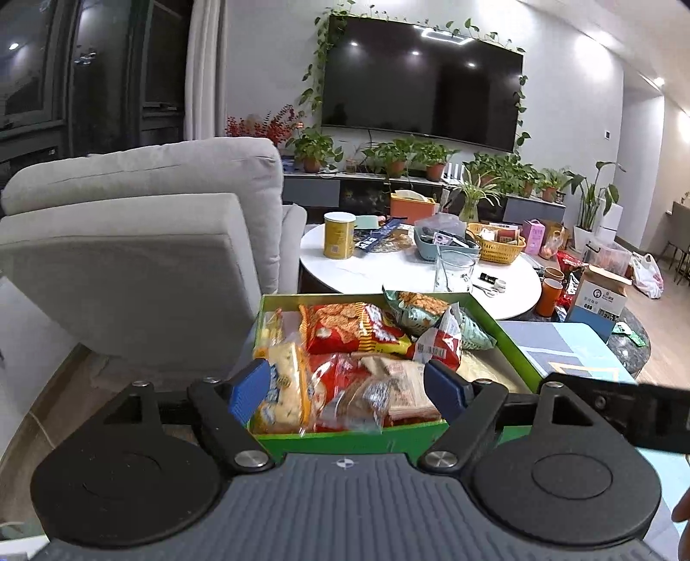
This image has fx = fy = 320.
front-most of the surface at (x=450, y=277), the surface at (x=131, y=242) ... the surface at (x=131, y=242)
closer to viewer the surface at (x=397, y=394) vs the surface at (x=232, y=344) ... the surface at (x=397, y=394)
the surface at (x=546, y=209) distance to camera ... 230 centimeters
